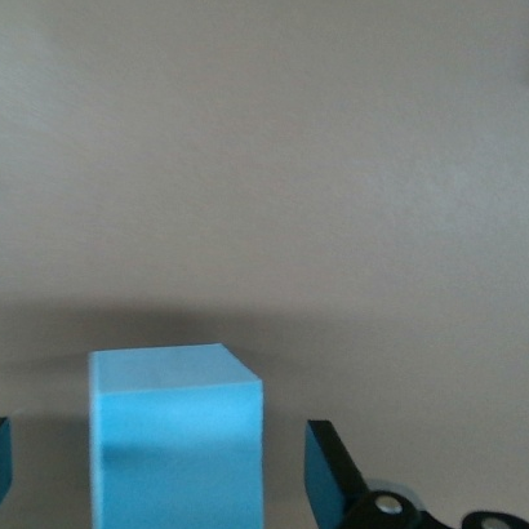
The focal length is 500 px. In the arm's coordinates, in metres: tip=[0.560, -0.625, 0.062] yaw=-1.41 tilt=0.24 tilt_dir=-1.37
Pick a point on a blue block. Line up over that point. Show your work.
Blue block: pixel (174, 441)
Where the gripper would land: (159, 429)
Error right in the picture ≈ 0.004 m
Error up in the picture ≈ -0.003 m
Picture right, in the arm's axes = (cos(yaw), sin(yaw)) = (cos(-1.41), sin(-1.41)) = (0.160, -0.987)
Picture up, in the arm's axes = (-sin(yaw), cos(yaw)) = (0.987, 0.160)
Move = error right × picture right + error up × picture up = 0.004 × (0.160, -0.987) + (-0.003) × (0.987, 0.160) = (-0.002, -0.004) m
Goal = tip + move = (0.560, -0.625) + (-0.002, -0.004) = (0.558, -0.629) m
Distance to move = √((-0.002)² + (-0.004)²) = 0.004 m
Already lined up (within 0.02 m)? 0.004 < 0.02, so yes
